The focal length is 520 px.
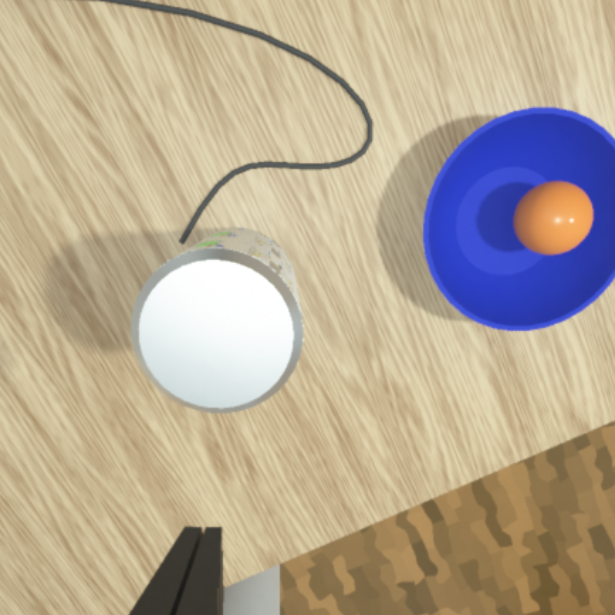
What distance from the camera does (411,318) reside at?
32.5 centimetres

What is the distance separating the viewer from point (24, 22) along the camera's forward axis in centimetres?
28.0

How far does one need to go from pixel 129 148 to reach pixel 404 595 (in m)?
1.47

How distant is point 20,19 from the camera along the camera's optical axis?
0.919ft

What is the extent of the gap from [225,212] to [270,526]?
0.701 feet

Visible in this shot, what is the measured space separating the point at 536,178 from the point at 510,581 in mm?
1452

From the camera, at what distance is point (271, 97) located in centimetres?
29.4

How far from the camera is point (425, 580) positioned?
1391 mm

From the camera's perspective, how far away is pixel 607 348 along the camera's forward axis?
0.34 metres

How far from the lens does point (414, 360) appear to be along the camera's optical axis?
33.1cm

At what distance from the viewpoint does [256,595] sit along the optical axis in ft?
1.97

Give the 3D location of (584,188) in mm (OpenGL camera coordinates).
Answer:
(158, 67, -300)

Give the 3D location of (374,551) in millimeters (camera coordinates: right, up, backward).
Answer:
(180, -661, -1363)

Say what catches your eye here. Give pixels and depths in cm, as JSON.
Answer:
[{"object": "ball", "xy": [553, 218], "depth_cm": 27.2}, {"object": "can", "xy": [220, 323], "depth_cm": 19.5}, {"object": "bowl", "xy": [486, 205], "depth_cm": 30.9}]

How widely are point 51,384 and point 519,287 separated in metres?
0.29
